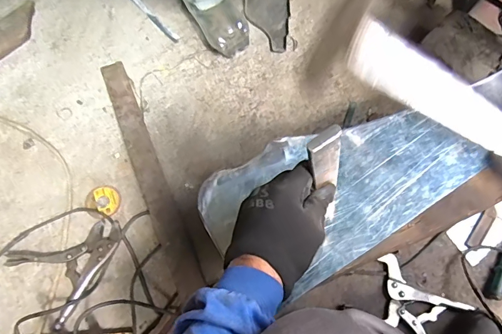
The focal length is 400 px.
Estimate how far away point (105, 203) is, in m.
0.805
